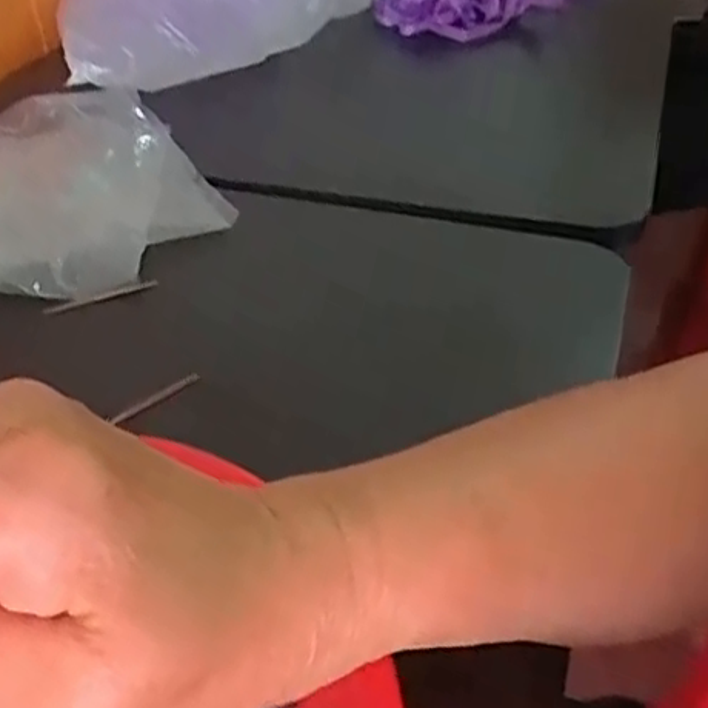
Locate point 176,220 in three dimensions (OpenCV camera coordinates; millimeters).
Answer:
(-100, -75, 492)

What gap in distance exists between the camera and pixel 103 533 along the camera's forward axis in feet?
0.52

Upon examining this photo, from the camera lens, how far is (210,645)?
0.17 meters

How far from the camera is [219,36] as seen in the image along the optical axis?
63.2 cm

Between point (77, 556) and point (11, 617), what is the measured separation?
18 millimetres

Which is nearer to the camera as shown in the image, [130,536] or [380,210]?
[130,536]

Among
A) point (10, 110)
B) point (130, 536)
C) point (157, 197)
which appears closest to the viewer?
point (130, 536)

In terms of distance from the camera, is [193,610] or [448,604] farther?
[448,604]

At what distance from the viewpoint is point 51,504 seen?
6.08 inches

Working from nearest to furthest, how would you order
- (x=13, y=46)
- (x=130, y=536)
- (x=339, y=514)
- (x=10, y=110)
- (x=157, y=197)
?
(x=130, y=536) → (x=339, y=514) → (x=157, y=197) → (x=10, y=110) → (x=13, y=46)

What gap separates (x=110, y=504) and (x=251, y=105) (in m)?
0.58

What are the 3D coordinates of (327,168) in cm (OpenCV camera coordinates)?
(-2.1, -14.7, 69.9)

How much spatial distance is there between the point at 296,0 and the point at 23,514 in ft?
1.92

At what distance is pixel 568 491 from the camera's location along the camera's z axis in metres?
0.26

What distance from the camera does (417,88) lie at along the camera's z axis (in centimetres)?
75.7

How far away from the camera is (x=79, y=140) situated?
55.4cm

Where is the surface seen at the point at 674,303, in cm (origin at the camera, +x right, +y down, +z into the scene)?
(52.3, -8.3, 150.1)

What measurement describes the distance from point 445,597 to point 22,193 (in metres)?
0.37

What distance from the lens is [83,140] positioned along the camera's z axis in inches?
21.67

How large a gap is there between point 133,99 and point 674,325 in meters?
1.19

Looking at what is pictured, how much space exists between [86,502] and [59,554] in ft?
0.03

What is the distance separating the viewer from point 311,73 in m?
0.70

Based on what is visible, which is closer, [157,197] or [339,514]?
[339,514]
